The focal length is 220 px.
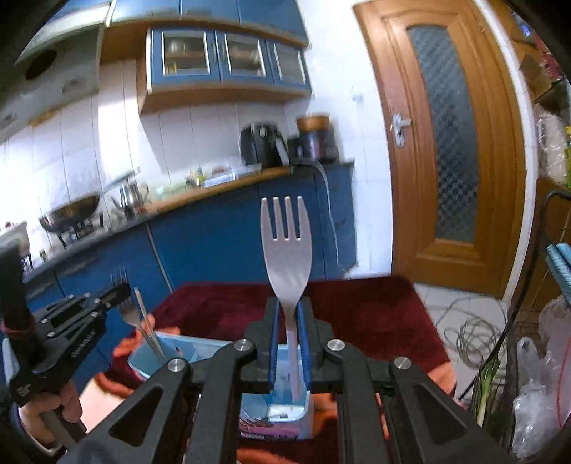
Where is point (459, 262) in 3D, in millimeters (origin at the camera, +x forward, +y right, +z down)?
(987, 1017, 89)

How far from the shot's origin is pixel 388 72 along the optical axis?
0.812 meters

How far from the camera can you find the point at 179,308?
1.434 ft

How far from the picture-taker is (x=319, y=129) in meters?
1.202

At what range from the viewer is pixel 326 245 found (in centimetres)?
130.2

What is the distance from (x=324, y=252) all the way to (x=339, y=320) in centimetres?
97.5

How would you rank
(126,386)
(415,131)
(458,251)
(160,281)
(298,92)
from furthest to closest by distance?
(298,92) → (458,251) → (415,131) → (160,281) → (126,386)

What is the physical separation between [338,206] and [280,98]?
88.0cm

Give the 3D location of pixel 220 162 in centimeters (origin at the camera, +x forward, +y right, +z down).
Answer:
(124.9, -41.0, -53.1)

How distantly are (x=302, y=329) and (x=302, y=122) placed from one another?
1399 mm

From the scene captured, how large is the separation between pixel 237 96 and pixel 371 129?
2.784ft

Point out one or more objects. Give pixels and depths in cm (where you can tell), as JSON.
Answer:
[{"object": "light blue divided box", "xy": [211, 349]}, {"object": "silver fork", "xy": [286, 246], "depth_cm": 13.7}]

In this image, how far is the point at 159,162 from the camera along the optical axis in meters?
0.993

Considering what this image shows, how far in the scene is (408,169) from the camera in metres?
1.017

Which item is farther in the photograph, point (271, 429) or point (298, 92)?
point (298, 92)

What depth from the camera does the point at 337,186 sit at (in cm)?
128.2

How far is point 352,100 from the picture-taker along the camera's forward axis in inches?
44.17

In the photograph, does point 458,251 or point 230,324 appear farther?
point 458,251
